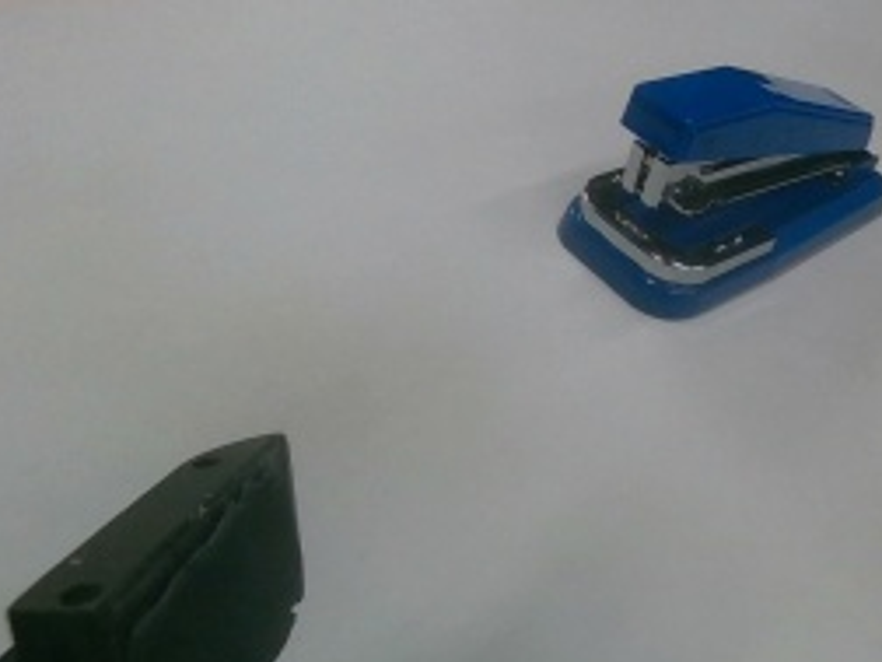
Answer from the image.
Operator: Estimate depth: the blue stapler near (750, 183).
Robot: 9.7 inches
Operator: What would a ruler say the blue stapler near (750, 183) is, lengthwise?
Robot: 4.1 inches
